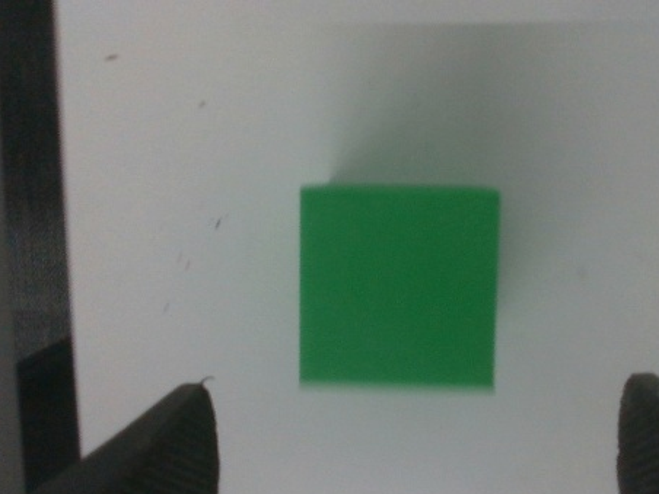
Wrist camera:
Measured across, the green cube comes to 47 millimeters.
